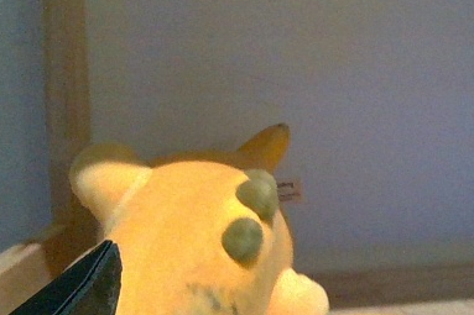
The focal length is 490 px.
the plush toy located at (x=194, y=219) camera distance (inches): 10
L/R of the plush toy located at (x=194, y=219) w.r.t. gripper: left
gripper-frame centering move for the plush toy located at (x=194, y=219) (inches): 2 to the left, 3 down
